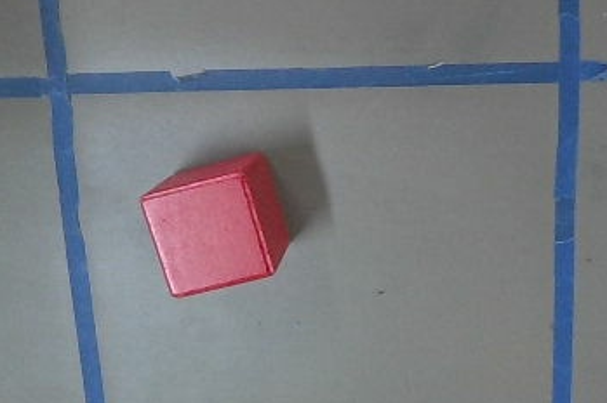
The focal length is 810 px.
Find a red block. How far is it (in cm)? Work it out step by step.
Location: (213, 216)
Edges: (155, 242), (281, 209)
Apparent size = √((281 − 155)² + (242 − 209)²) = 130 px
Real size ≈ 6.1 cm
Distance from the camera = focal length × real size ÷ apparent size = 810 × 6.1 ÷ 130 = 38.0 cm
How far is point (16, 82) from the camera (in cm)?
39.1
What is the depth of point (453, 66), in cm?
38.7
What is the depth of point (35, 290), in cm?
41.7
